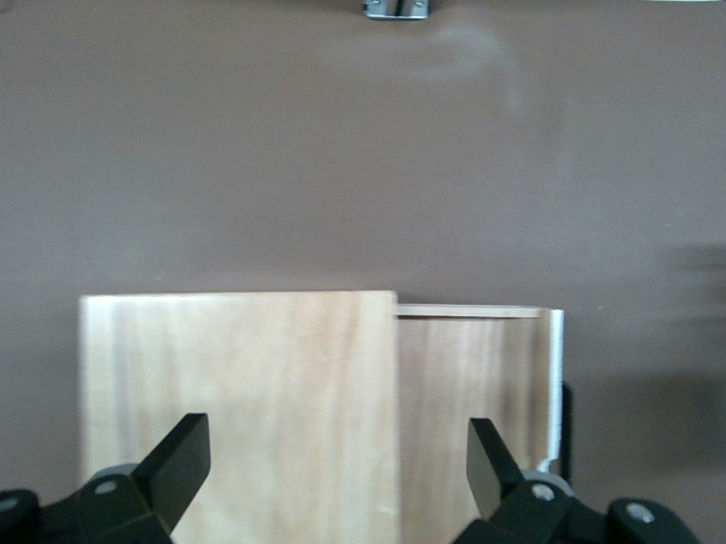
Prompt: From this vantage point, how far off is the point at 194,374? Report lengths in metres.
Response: 0.362 metres

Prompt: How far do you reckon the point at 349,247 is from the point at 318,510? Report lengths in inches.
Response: 12.7 inches

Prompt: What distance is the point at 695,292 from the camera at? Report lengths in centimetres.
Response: 60.6 centimetres

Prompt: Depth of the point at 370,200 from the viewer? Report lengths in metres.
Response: 0.589 metres

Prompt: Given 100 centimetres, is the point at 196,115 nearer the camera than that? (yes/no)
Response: yes

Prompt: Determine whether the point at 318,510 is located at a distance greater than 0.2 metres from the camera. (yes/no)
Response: yes

